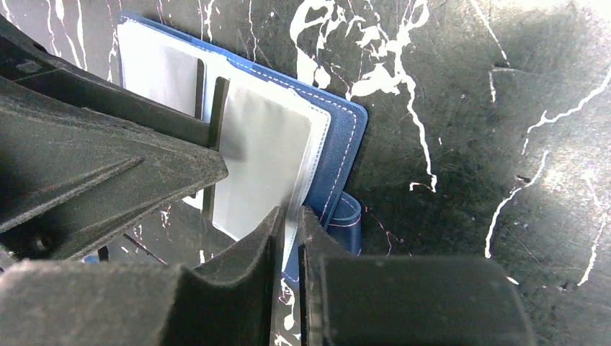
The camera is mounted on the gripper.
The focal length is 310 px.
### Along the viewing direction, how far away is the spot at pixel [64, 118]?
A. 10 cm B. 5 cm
A.

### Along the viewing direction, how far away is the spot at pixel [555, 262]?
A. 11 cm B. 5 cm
A.

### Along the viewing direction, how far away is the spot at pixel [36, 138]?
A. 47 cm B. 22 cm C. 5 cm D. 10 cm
D.

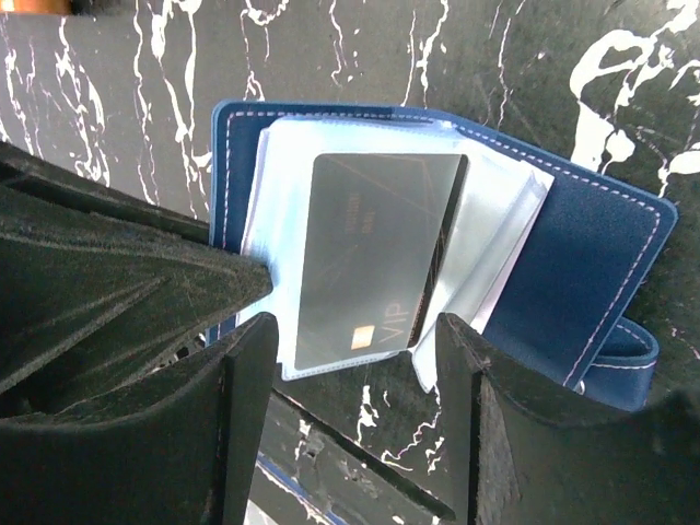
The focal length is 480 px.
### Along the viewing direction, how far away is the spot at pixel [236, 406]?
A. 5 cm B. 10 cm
B.

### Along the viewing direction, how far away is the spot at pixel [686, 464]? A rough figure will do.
3 cm.

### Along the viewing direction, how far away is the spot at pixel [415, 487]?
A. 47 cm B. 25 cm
B.

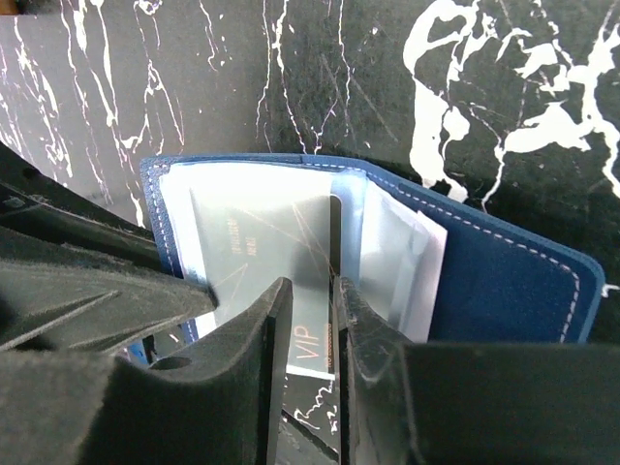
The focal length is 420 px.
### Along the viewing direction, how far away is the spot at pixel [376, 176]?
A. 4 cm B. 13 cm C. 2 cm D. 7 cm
B.

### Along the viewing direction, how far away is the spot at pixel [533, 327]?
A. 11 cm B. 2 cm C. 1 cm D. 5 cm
A.

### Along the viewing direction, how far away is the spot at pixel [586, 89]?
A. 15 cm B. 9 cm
B.

